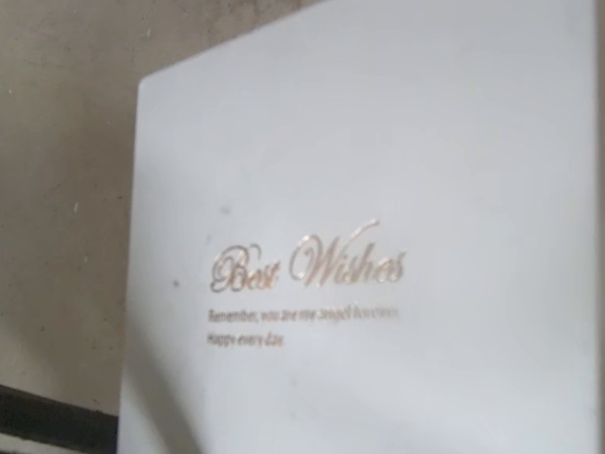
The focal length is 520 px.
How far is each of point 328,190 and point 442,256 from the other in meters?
0.023

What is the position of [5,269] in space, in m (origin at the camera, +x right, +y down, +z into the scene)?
(-0.125, 0.019, 0.233)

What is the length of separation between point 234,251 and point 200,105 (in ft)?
0.101

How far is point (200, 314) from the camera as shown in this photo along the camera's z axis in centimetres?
9.9

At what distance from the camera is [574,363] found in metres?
0.058

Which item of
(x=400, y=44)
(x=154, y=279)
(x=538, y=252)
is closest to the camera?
(x=538, y=252)

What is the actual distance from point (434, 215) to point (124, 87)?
152 millimetres

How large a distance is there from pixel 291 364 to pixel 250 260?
2.0 centimetres

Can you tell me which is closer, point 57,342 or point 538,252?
point 538,252

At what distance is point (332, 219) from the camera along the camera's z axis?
8.5 cm

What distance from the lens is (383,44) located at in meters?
0.086

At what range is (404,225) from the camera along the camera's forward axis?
0.076 metres

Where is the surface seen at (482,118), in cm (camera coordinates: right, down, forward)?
(2.5, -1.3, 7.3)

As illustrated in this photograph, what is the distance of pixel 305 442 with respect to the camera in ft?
0.259

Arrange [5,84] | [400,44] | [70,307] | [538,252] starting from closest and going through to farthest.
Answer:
[538,252] < [400,44] < [70,307] < [5,84]

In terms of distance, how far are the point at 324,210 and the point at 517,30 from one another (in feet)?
0.119

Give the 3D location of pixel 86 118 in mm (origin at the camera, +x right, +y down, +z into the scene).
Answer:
(-79, -35, 209)

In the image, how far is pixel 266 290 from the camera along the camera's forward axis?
9.0 cm

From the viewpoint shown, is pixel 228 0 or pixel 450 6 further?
pixel 228 0

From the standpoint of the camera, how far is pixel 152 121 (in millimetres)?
119

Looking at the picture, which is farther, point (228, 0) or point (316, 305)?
point (228, 0)

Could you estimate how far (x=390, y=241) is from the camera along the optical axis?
0.254 feet

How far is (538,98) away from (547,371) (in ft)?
0.108
